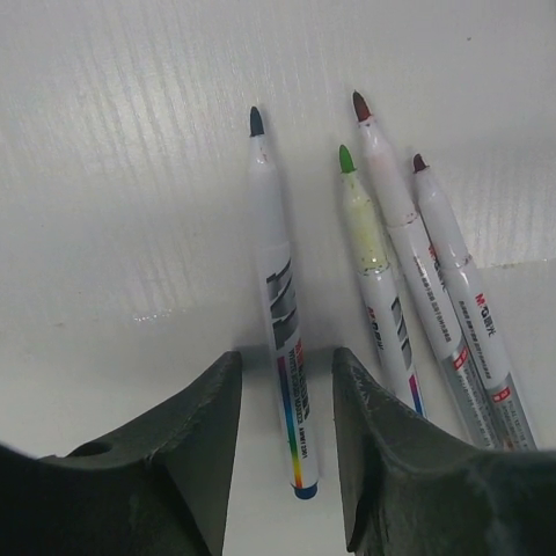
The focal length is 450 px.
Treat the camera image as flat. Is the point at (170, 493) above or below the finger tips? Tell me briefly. The point at (170, 493) appears below the finger tips in the camera image.
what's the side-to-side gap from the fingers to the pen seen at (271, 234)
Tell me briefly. My estimate is 0.1 inches to the left.
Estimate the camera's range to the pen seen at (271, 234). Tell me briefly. 5.0 inches from the camera.
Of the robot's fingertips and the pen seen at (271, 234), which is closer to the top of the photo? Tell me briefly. The pen seen at (271, 234) is closer to the top edge than the robot's fingertips.
